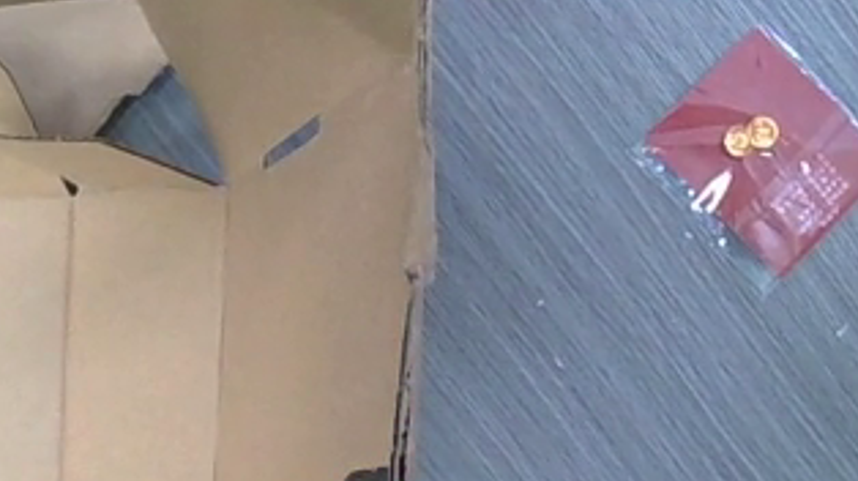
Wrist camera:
Taking the cardboard near column 36, row 463 as reference, the small red packet near column 771, row 157 appears on the right side in the photo.
Sliding the cardboard near column 36, row 463 over to the small red packet near column 771, row 157 would move it in the image in this vertical direction: up.
